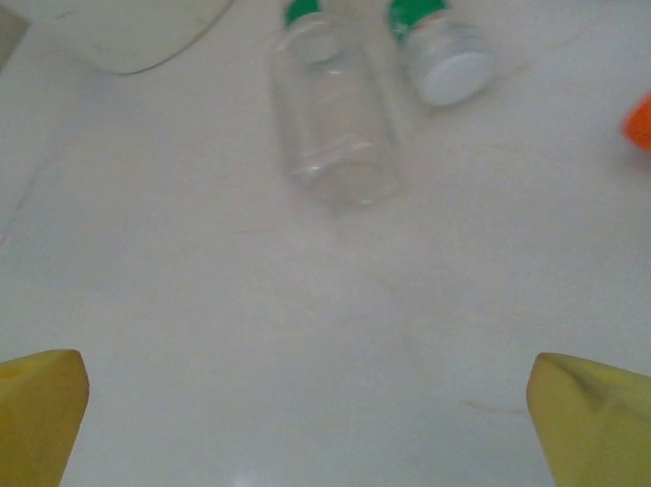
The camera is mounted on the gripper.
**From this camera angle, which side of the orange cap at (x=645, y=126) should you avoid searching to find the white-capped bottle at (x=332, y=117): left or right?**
Right.

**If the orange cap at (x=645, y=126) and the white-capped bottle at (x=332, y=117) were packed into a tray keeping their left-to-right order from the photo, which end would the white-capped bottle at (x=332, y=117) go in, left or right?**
Left.

